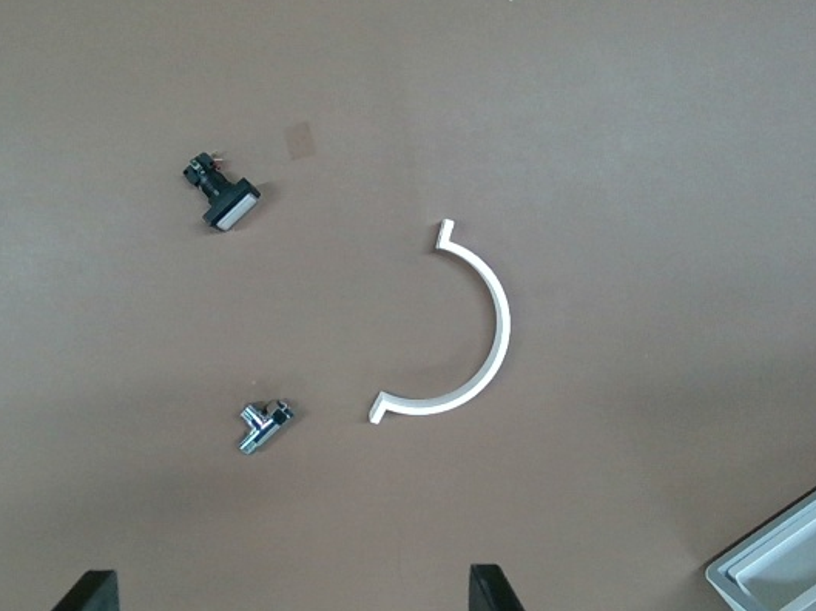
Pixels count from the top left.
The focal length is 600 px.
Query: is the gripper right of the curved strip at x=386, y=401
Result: no
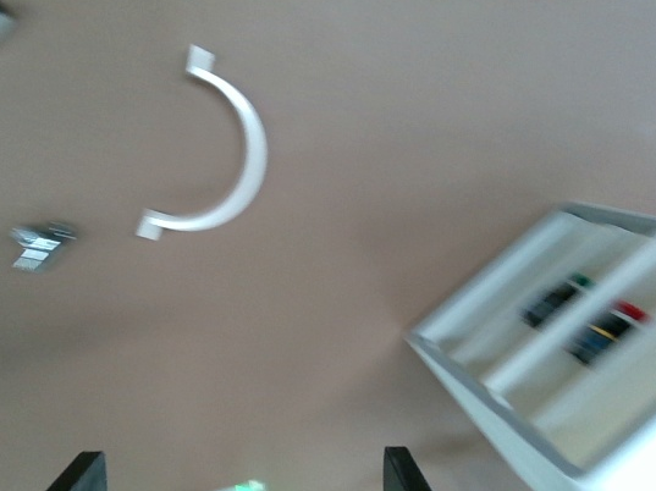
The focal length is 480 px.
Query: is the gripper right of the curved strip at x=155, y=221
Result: yes
